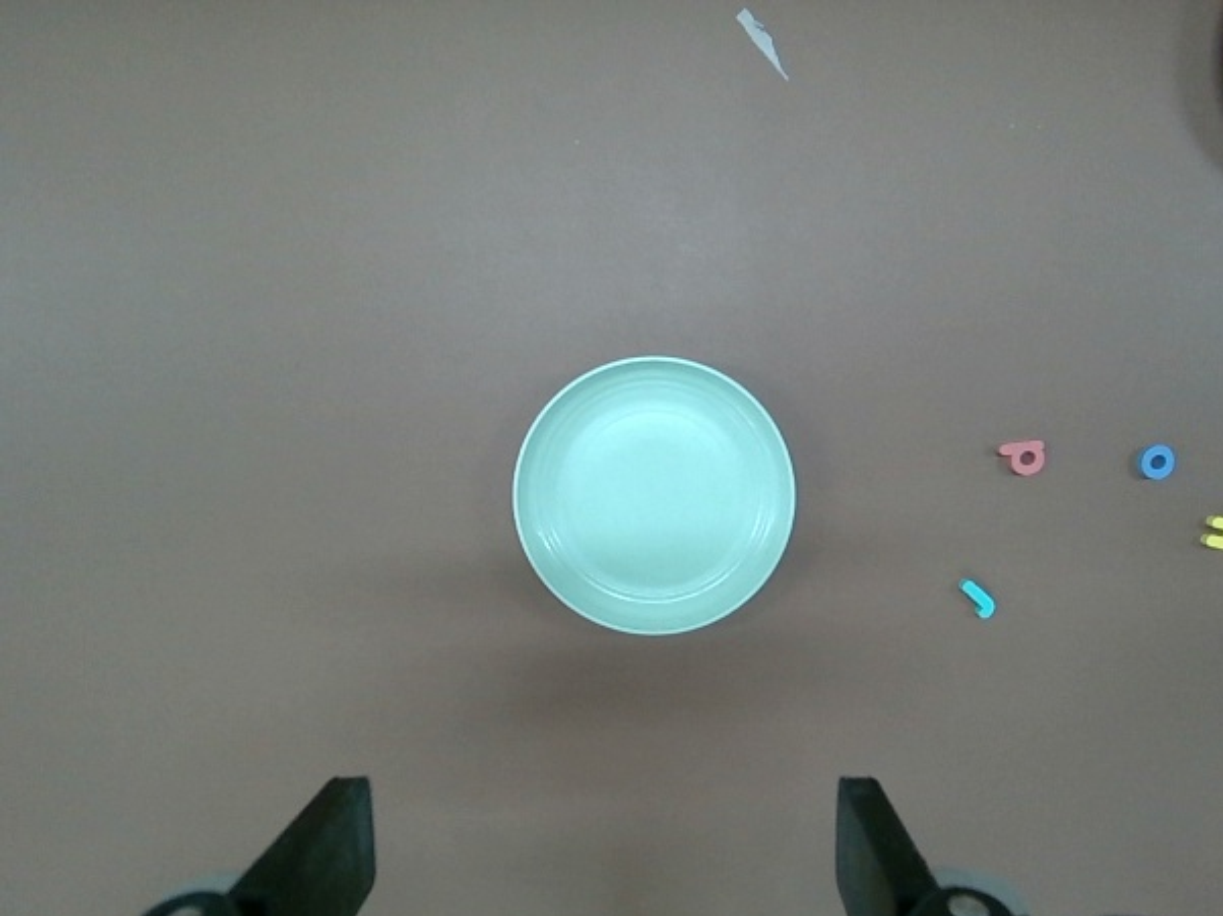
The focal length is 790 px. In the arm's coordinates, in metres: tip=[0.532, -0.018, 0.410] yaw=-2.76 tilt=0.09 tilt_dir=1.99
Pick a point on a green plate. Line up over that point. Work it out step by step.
Green plate: at (653, 472)
Spot straight below the gripper: (640, 479)
Offset right in the picture ≈ 0.009 m
Offset up in the picture ≈ 0.005 m
Picture right, in the arm's axes = (cos(yaw), sin(yaw)) = (cos(-2.76), sin(-2.76)) = (-0.928, -0.372)
Picture up, in the arm's axes = (-sin(yaw), cos(yaw)) = (0.372, -0.928)
Move = offset right × picture right + offset up × picture up = 0.009 × (-0.928, -0.372) + 0.005 × (0.372, -0.928) = (-0.006, -0.008) m
Goal = tip + move = (0.532, -0.018) + (-0.006, -0.008) = (0.526, -0.026) m
Distance to move = √((-0.006)² + (-0.008)²) = 0.010 m
Lined up to begin with (within 0.02 m)? 0.010 < 0.02, so yes
